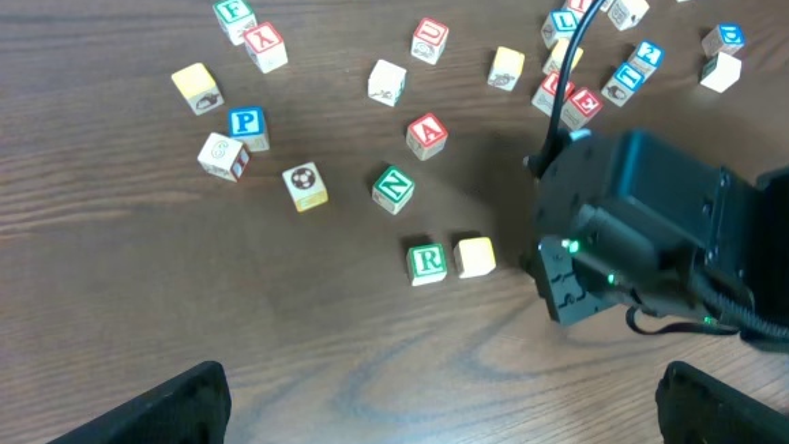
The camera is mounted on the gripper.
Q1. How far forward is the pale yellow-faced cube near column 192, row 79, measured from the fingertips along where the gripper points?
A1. approximately 35.7 cm

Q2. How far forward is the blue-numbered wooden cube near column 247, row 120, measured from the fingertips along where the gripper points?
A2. approximately 33.6 cm

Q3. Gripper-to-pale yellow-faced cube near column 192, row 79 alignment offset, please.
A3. 22.9 cm to the left, then 2.0 cm up

